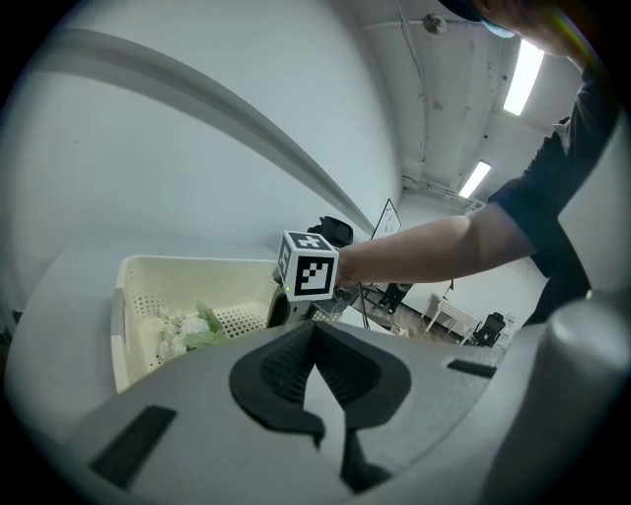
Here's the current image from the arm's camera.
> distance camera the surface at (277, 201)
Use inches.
About 44.9 inches
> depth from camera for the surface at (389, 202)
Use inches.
About 71.4 inches
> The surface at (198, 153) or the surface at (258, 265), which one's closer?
The surface at (258, 265)
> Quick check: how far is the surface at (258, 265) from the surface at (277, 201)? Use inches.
About 34.8 inches
